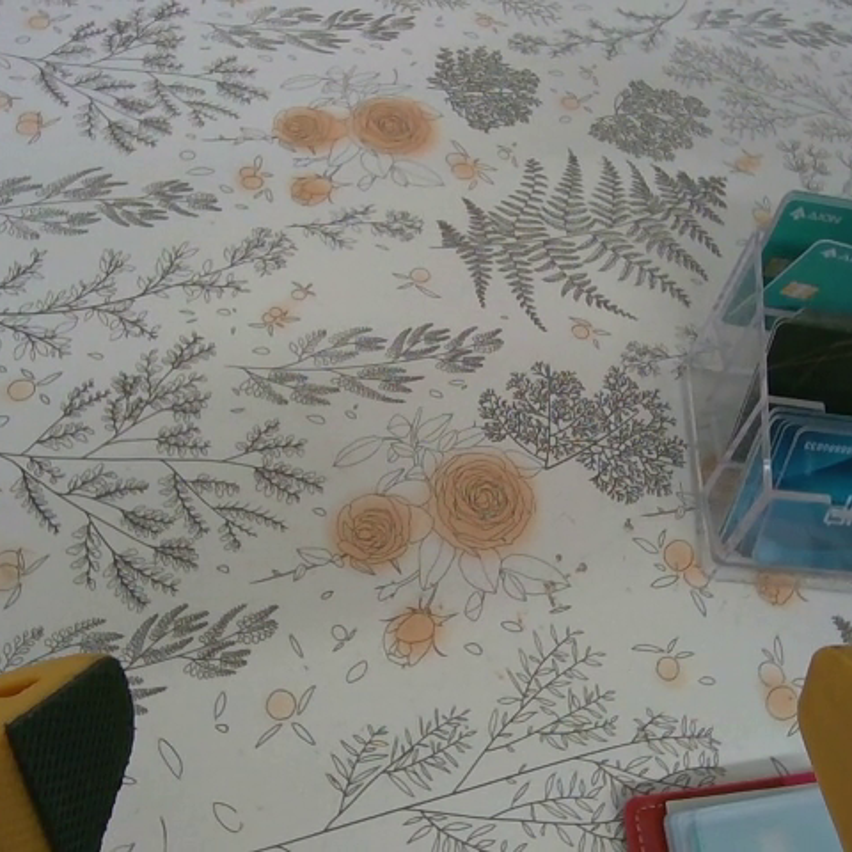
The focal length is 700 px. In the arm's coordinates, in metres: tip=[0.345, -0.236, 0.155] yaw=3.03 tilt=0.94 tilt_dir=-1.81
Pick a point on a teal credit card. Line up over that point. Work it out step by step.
Teal credit card: at (833, 279)
Where the gripper would land: (391, 750)
Error right in the image: about 0.147 m
Error up in the image: about 0.147 m
Image right, in the arm's axes = (cos(yaw), sin(yaw)) = (cos(3.03), sin(3.03)) = (-0.994, 0.111)
Image up, in the arm's axes = (-sin(yaw), cos(yaw)) = (-0.111, -0.994)
Move = error right * image right + error up * image up = 0.147 * (-0.994, 0.111) + 0.147 * (-0.111, -0.994) = (-0.162, -0.130) m
Target = tip + move = (0.345, -0.236) + (-0.162, -0.130) = (0.183, -0.366) m
Length of the move = sqrt((-0.162)^2 + (-0.130)^2) = 0.208 m
Lined up already (within 0.02 m)? 0.208 >= 0.02, so no
